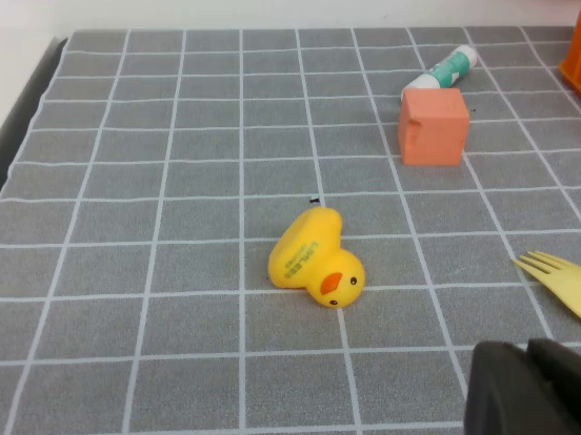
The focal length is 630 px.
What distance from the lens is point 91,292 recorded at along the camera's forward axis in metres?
0.343

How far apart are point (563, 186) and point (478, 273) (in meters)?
0.109

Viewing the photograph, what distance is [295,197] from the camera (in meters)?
0.410

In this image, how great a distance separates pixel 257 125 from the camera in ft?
1.569

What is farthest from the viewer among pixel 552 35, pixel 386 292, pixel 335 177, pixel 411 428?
pixel 552 35

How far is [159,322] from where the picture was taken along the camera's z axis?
327mm

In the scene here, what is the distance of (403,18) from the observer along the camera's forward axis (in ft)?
2.016

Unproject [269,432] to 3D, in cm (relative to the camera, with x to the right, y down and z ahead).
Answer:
(-0.9, 9.5, 27.9)

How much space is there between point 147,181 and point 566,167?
281 millimetres

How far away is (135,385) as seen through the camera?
29.7cm

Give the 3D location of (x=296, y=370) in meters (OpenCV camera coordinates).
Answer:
(0.003, 0.074, 0.305)

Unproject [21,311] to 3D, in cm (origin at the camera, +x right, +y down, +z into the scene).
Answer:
(-14.1, 5.0, 33.2)

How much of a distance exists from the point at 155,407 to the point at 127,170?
192 millimetres

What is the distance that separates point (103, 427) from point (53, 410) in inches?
1.03

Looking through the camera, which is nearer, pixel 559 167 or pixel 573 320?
pixel 573 320

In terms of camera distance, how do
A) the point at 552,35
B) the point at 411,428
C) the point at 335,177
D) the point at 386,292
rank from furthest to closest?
the point at 552,35 → the point at 335,177 → the point at 386,292 → the point at 411,428

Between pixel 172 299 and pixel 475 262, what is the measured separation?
17.1 centimetres

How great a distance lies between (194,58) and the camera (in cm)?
56.6

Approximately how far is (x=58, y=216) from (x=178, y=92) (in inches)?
6.63

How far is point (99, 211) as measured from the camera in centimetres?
39.7

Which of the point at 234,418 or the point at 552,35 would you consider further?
the point at 552,35

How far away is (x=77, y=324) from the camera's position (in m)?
0.326

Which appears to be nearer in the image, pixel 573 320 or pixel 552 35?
pixel 573 320
